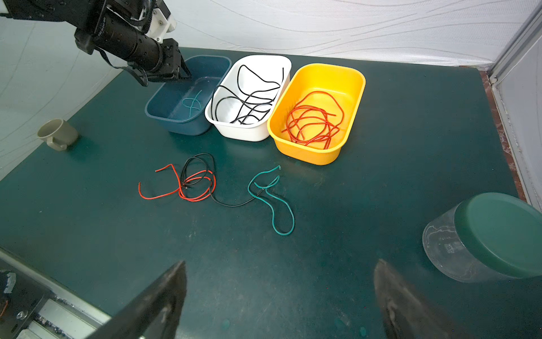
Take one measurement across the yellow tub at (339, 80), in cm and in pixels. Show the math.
Real span ≈ 17.5 cm
Edges: (280, 98), (352, 123)
Span in pixels = √((352 - 280)² + (123 - 98)²) = 76 px
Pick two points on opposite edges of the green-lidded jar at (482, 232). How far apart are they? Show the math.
Real span ≈ 9.5 cm
Edges: (479, 194), (486, 280)
Span in pixels = √((486 - 479)² + (280 - 194)²) = 86 px
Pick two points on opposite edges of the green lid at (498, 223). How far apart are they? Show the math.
Real span ≈ 8.1 cm
Edges: (498, 193), (498, 271)
Span in pixels = 271 - 193 = 78 px
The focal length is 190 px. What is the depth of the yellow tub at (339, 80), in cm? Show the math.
Depth = focal length · real span / span in pixels = 190 · 17.5 / 76 = 43.8 cm
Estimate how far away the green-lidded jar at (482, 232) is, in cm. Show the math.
Depth = focal length · real span / span in pixels = 190 · 9.5 / 86 = 21.0 cm
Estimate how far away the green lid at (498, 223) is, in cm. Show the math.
Depth = focal length · real span / span in pixels = 190 · 8.1 / 78 = 19.7 cm
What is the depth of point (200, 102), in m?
0.556
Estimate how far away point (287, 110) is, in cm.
46.1
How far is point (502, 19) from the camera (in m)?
0.433
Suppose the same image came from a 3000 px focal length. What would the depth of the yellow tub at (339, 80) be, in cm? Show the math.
Depth = focal length · real span / span in pixels = 3000 · 17.5 / 76 = 690.8 cm
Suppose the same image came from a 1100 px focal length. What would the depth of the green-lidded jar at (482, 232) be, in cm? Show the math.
Depth = focal length · real span / span in pixels = 1100 · 9.5 / 86 = 121.5 cm
